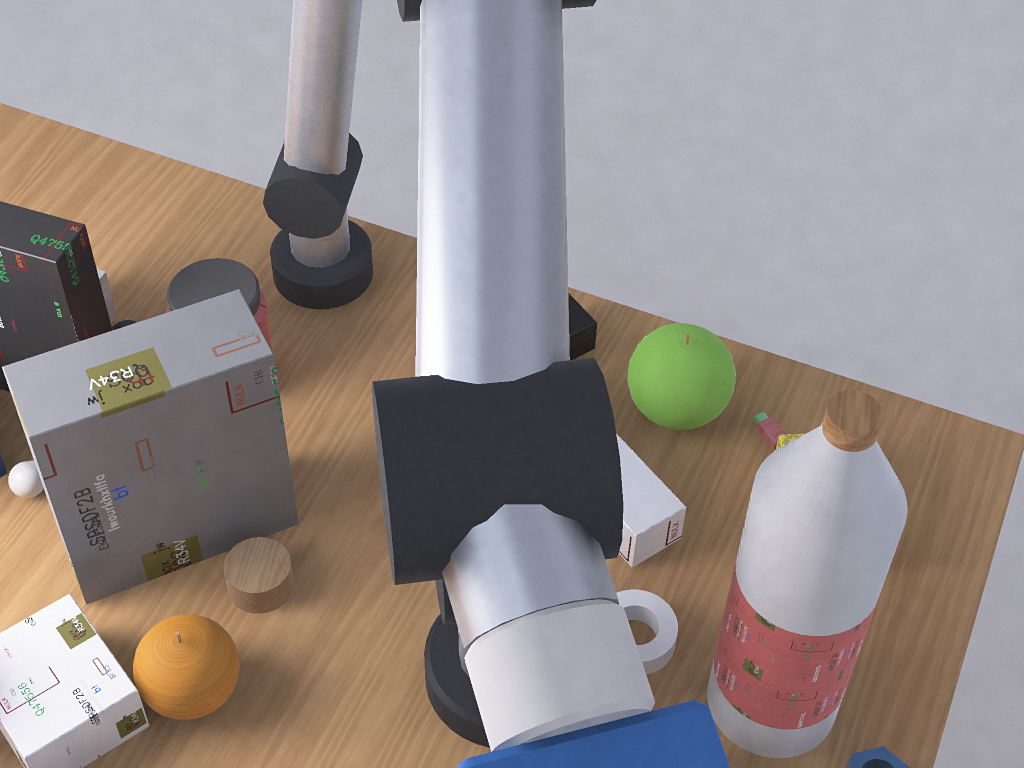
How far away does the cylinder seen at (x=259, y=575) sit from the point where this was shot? 111.4 cm
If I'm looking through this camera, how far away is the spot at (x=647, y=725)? 61.6 cm
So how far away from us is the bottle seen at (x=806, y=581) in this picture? 90.2 cm
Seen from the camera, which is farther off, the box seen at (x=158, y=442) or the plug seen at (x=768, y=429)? The plug
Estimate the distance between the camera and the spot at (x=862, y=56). 280.7 cm
